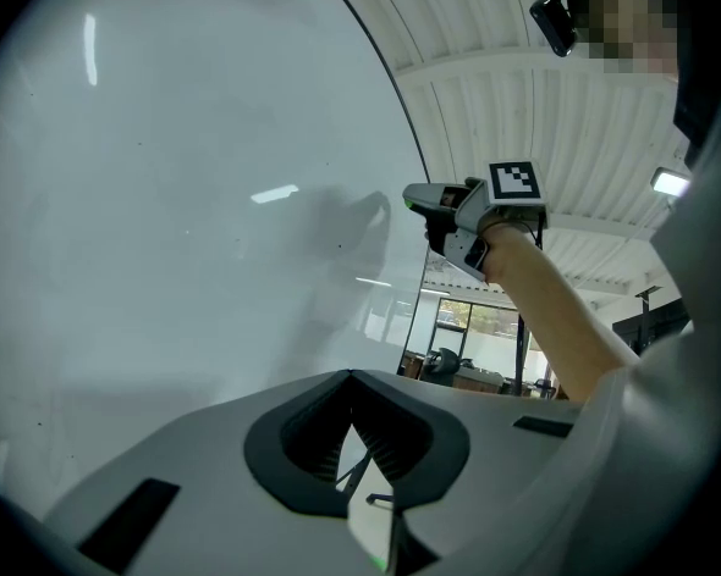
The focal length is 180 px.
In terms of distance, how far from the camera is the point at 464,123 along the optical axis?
1112 mm

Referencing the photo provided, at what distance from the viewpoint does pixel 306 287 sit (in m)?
0.186

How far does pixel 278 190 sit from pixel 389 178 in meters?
0.237

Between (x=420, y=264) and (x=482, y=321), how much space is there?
5.064m

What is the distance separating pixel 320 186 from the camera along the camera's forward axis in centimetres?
17.6

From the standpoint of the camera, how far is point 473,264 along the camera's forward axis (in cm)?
19.9

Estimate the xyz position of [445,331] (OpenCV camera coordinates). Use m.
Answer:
(2.361, 1.224, 4.859)

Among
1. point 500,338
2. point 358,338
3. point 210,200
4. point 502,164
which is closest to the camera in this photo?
point 210,200

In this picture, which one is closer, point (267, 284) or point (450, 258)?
point (267, 284)

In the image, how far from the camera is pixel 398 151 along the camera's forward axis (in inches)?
12.73

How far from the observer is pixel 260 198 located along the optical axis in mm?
126

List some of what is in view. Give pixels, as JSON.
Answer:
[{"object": "whiteboard", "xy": [148, 212]}, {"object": "forearm", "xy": [552, 297]}]

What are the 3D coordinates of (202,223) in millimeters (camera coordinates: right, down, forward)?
(-104, -41, 94)

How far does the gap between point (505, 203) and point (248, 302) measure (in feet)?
0.885

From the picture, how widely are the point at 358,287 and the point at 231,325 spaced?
17.9 centimetres

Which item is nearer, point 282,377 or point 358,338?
point 282,377

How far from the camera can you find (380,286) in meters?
0.337

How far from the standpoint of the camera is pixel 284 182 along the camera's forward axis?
14.0cm
